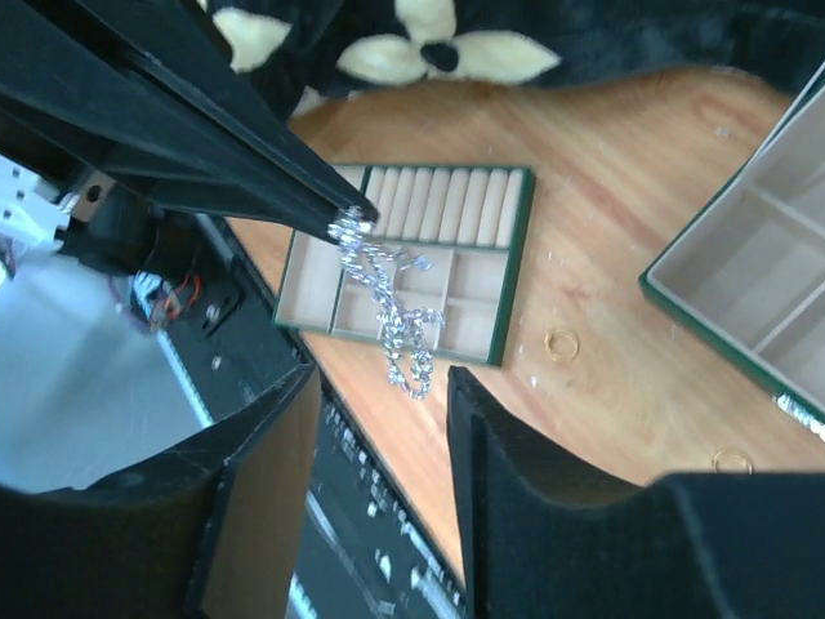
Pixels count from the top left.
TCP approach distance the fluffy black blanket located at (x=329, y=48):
344 millimetres
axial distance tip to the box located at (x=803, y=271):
156 millimetres
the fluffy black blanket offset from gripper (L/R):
51 millimetres to the left
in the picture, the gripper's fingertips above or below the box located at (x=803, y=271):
below
